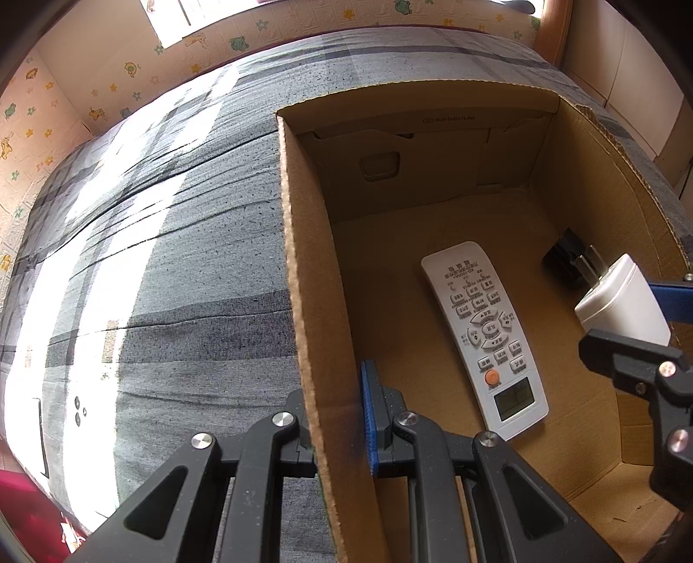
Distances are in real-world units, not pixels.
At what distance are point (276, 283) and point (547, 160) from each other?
26.1cm

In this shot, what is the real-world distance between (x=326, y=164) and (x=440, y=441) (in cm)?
16.9

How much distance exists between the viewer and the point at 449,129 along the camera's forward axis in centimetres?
14.6

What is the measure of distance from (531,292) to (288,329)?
0.187 meters

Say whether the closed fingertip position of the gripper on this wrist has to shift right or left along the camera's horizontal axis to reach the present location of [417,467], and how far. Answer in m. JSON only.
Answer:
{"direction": "right", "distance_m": 0.020}

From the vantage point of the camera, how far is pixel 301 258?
0.087 metres

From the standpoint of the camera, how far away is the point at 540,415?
125 mm

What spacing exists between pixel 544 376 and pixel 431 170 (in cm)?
17.5

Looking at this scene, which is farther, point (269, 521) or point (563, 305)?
point (563, 305)

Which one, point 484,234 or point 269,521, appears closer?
point 269,521

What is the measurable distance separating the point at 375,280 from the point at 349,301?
0.024m

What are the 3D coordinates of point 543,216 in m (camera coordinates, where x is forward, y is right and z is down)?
(0.188, 0.188, -0.078)

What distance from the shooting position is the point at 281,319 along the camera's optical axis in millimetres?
196

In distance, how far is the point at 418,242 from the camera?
0.199m

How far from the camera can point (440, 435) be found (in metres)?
0.070

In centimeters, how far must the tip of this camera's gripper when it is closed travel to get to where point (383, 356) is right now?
5.0

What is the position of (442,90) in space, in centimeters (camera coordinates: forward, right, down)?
(11.8, 6.2, -12.8)

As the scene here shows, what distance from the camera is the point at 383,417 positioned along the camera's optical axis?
80mm

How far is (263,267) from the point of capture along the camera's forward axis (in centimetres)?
21.7

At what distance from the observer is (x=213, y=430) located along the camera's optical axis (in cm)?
16.8

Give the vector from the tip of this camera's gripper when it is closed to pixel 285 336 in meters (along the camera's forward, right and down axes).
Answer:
(0.059, -0.041, -0.008)

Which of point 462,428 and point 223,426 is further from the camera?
point 223,426

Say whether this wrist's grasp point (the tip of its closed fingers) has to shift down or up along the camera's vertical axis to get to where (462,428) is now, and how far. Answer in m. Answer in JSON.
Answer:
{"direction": "down", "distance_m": 0.048}

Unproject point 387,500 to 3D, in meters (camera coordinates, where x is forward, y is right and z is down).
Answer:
(0.135, 0.030, 0.130)

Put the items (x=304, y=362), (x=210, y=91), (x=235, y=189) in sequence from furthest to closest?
(x=210, y=91)
(x=235, y=189)
(x=304, y=362)

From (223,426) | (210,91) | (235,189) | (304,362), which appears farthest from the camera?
(210,91)

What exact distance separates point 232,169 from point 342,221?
18.4cm
